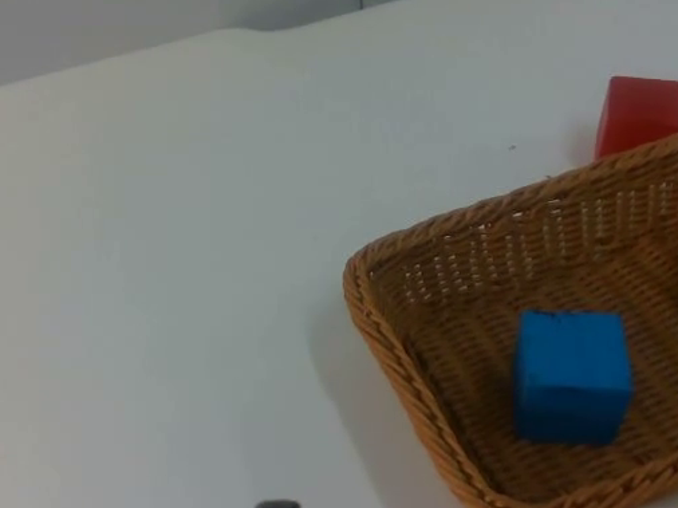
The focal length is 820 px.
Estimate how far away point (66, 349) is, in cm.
51.5
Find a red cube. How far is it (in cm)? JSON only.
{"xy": [639, 114], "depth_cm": 54.6}
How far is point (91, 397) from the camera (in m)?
0.490
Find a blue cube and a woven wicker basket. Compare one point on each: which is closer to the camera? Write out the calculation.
Blue cube: at (572, 375), depth: about 40.3 cm
Woven wicker basket: at (385, 316), depth: about 44.4 cm
Comparison: 40.3 < 44.4
Closer to the camera: blue cube
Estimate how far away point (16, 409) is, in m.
0.488
